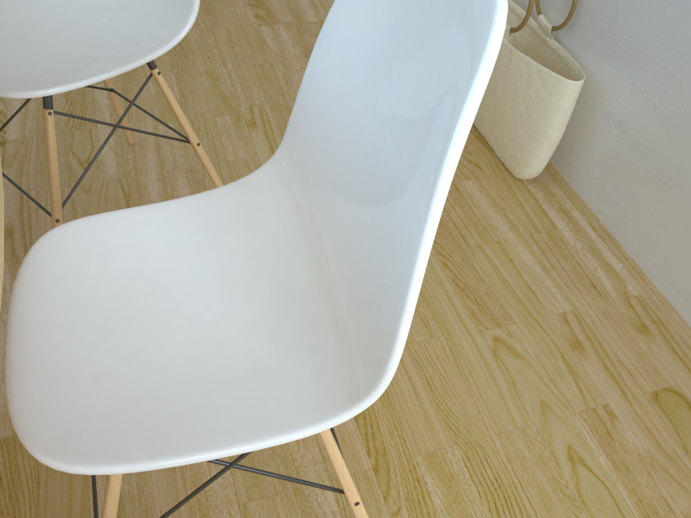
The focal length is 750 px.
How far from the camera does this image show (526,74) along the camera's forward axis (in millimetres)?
1670

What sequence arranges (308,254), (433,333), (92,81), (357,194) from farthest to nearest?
(433,333) > (92,81) > (308,254) > (357,194)

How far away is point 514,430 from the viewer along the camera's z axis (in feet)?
4.38

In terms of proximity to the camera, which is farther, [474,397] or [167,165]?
[167,165]

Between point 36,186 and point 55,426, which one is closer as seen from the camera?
point 55,426

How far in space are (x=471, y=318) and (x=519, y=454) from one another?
0.31 metres

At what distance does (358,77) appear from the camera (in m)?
0.85

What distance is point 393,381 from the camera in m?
1.40

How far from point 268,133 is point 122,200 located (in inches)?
16.9

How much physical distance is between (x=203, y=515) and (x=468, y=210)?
36.1 inches

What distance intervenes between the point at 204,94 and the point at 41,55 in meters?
0.76

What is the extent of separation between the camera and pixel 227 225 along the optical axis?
1012 mm

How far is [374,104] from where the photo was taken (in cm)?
83

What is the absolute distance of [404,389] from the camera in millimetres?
1391

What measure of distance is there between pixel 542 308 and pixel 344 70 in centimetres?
85

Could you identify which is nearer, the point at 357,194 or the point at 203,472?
the point at 357,194

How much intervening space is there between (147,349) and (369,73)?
0.41m

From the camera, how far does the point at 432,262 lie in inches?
64.2

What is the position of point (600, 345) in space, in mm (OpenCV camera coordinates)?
(502, 171, 1475)

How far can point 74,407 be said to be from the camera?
2.62 feet

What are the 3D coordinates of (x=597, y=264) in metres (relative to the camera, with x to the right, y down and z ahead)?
(0.56, 0.01, 1.64)

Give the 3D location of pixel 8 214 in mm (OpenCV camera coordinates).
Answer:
(-770, -103, 1710)

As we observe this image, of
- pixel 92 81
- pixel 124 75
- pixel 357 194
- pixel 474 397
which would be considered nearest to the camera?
pixel 357 194
